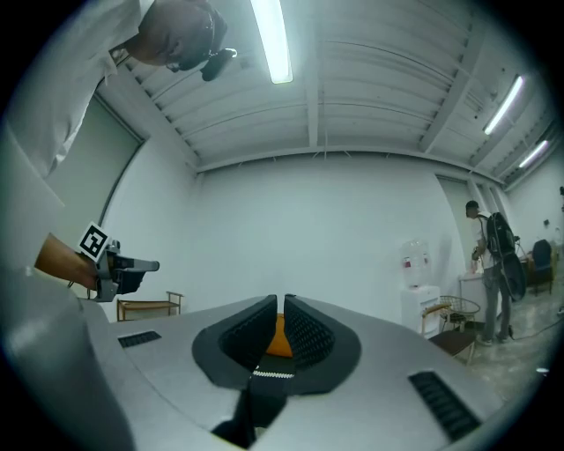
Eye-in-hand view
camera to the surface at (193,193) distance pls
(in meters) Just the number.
1.87
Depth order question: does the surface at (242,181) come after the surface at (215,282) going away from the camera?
Yes
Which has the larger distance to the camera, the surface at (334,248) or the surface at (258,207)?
surface at (258,207)
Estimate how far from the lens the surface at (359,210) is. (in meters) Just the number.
1.44
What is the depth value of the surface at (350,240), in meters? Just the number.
1.34
